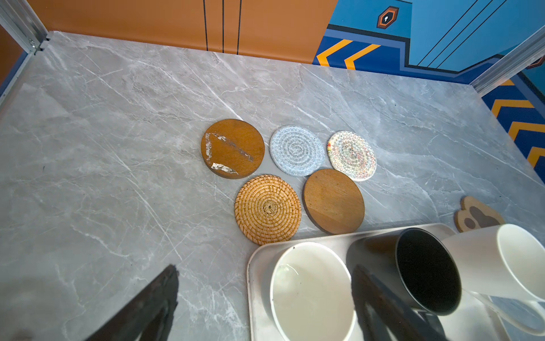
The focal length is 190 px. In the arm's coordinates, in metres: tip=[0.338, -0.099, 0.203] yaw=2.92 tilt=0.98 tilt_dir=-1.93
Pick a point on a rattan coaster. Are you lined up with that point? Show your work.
Rattan coaster: at (267, 204)
Where the gripper would land if lowered straight down: (235, 279)
Gap right in the image ≈ 0.045 m
Gap up in the image ≈ 0.098 m
Image right, in the arm's axes = (cos(yaw), sin(yaw)) = (cos(2.92), sin(2.92)) = (-0.976, 0.220)
Image up, in the arm's axes = (-sin(yaw), cos(yaw)) = (-0.220, -0.976)
Move = gap right × image right + gap up × image up = 0.045 × (-0.976, 0.220) + 0.098 × (-0.220, -0.976) = (-0.065, -0.086) m
Goal = tip + move = (0.338, -0.099) + (-0.065, -0.086) = (0.273, -0.185) m
Distance to move = √((-0.065)² + (-0.086)²) = 0.108 m
Lined up (within 0.02 m)? 0.108 ≥ 0.02, so no
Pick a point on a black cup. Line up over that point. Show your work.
Black cup: at (407, 258)
Where the gripper would land if lowered straight down: (235, 279)
Gap right in the image ≈ 0.239 m
Gap up in the image ≈ 0.021 m
Image right, in the arm's axes = (cos(yaw), sin(yaw)) = (cos(2.92), sin(2.92)) = (-0.976, 0.220)
Image up, in the arm's axes = (-sin(yaw), cos(yaw)) = (-0.220, -0.976)
Move = gap right × image right + gap up × image up = 0.239 × (-0.976, 0.220) + 0.021 × (-0.220, -0.976) = (-0.238, 0.032) m
Goal = tip + move = (0.338, -0.099) + (-0.238, 0.032) = (0.100, -0.067) m
Distance to move = √((-0.238)² + 0.032²) = 0.240 m
Lined up already (within 0.02 m)? 0.240 ≥ 0.02, so no
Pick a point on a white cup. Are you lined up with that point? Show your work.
White cup: at (489, 247)
Where the gripper would land if lowered straight down: (235, 279)
Gap right in the image ≈ 0.312 m
Gap up in the image ≈ 0.029 m
Image right, in the arm's axes = (cos(yaw), sin(yaw)) = (cos(2.92), sin(2.92)) = (-0.976, 0.220)
Image up, in the arm's axes = (-sin(yaw), cos(yaw)) = (-0.220, -0.976)
Move = gap right × image right + gap up × image up = 0.312 × (-0.976, 0.220) + 0.029 × (-0.220, -0.976) = (-0.311, 0.040) m
Goal = tip + move = (0.338, -0.099) + (-0.311, 0.040) = (0.027, -0.059) m
Distance to move = √((-0.311)² + 0.040²) = 0.314 m
Lined up (within 0.02 m)? 0.314 ≥ 0.02, so no
